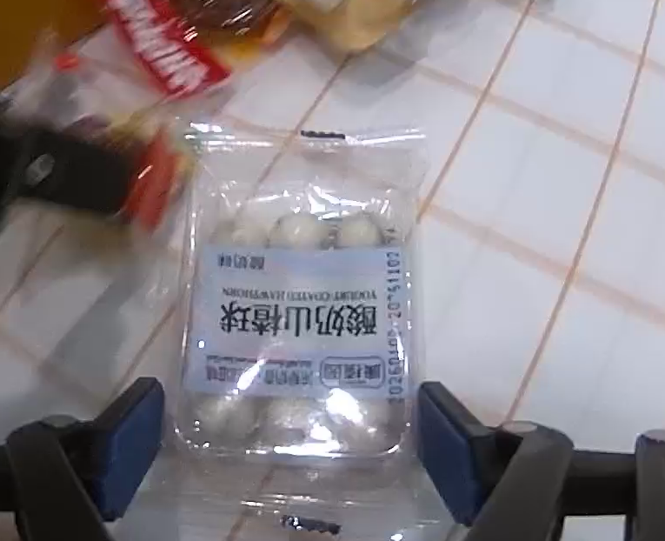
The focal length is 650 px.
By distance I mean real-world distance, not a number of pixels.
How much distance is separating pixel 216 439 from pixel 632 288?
0.122 m

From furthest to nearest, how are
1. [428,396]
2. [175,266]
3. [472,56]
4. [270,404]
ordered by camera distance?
[472,56]
[175,266]
[270,404]
[428,396]

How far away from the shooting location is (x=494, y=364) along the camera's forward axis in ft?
0.551

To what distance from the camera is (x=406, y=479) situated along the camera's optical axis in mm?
154

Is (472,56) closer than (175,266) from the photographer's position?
No

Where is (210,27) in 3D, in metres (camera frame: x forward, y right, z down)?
(0.207, -0.040, -0.082)

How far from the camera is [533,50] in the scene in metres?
0.212

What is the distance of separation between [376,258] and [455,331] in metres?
0.029

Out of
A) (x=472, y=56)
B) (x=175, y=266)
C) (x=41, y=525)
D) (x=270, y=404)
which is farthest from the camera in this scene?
(x=472, y=56)

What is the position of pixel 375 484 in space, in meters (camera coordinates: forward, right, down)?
(0.155, 0.011, 0.053)

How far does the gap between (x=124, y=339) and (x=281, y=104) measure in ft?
0.291

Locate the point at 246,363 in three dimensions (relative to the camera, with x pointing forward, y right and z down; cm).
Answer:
(16.3, -2.2, 2.3)

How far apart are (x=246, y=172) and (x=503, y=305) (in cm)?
8.4

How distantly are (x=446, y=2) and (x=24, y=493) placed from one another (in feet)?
0.695

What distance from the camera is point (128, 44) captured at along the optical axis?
0.199 meters

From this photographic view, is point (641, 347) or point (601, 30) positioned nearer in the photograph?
point (641, 347)

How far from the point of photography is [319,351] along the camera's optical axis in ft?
0.535

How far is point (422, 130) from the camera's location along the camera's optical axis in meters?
0.198

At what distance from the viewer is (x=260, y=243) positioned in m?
0.178

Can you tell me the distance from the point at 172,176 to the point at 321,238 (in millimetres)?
48

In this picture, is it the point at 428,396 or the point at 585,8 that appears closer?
the point at 428,396

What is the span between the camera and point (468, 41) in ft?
0.703

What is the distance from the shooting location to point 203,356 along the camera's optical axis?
16.4cm
